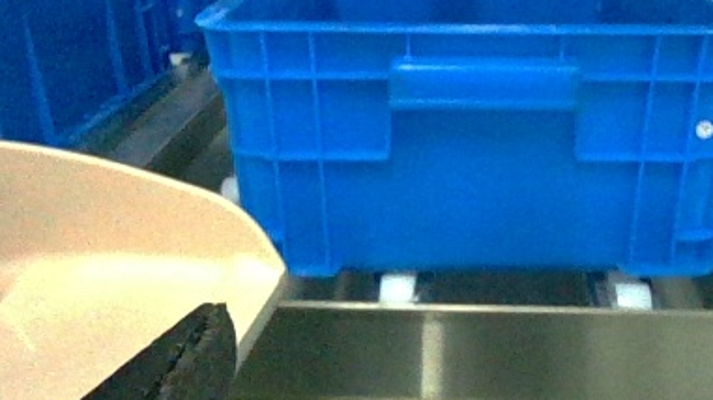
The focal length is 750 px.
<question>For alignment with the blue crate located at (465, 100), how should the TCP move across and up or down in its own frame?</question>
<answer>left 0.6 inches, then down 3.9 inches</answer>
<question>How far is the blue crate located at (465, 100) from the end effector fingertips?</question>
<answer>roughly 12.0 inches</answer>
